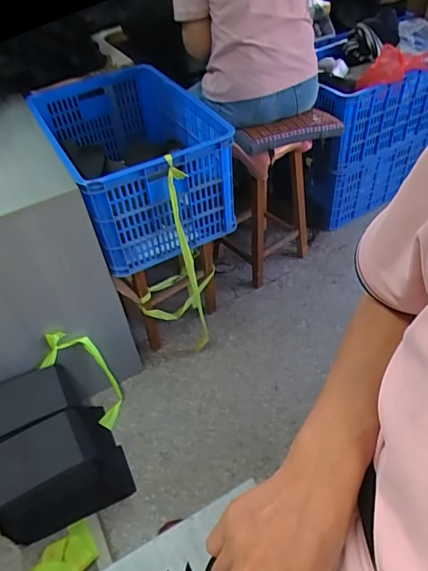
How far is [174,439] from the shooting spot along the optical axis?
4.418 ft

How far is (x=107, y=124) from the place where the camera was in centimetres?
157.9

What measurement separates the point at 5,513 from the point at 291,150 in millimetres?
1238

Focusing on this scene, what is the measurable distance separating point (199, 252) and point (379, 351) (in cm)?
113.1

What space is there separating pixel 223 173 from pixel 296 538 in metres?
0.965

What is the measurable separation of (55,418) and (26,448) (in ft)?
0.297

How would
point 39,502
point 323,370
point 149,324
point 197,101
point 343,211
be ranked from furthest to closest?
1. point 343,211
2. point 149,324
3. point 323,370
4. point 197,101
5. point 39,502

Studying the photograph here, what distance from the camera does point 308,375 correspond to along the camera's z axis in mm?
1438

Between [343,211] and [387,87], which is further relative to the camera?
[343,211]

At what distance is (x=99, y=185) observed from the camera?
39.48 inches

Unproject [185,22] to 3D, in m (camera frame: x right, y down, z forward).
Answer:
(-0.076, -0.712, 1.215)

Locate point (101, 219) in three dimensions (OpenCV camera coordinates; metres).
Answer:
(-0.268, -0.157, 1.073)

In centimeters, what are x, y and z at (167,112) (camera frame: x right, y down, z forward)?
(-15.0, -55.3, 143.6)

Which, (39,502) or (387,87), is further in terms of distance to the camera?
(387,87)

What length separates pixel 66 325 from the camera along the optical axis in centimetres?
121.5

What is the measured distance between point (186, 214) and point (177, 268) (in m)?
0.532

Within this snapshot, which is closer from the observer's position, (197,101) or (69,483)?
(69,483)

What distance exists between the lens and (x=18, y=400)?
1207 mm

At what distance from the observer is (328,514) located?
308mm

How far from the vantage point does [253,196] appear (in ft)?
4.999

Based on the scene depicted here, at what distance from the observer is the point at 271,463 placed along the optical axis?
1252 millimetres

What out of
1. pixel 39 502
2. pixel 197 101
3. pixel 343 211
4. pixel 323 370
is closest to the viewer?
pixel 39 502

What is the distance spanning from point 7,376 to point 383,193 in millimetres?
1606
